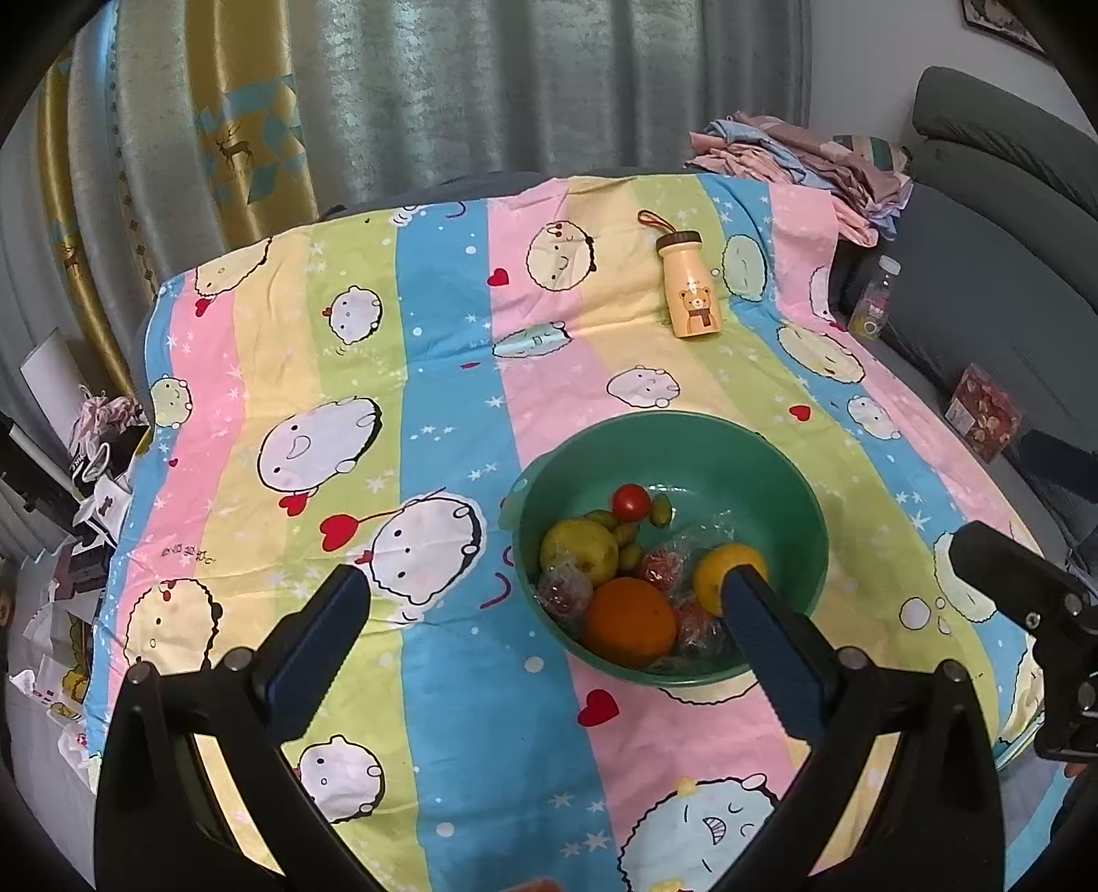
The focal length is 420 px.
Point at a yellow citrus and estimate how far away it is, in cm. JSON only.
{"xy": [711, 571], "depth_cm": 25.6}
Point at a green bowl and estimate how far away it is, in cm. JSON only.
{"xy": [707, 462], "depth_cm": 33.0}
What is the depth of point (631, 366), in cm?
48.9
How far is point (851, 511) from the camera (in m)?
0.325
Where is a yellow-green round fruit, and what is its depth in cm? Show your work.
Pixel: (581, 540)
Edge pixels: (543, 537), (617, 560)
Apparent size = √((617 − 543)² + (560 − 537)²) = 77 px
Physical size ≈ 5.3 cm
Depth = focal length × physical size / apparent size = 420 × 5.3 / 77 = 28.9 cm
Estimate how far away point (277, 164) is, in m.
0.598
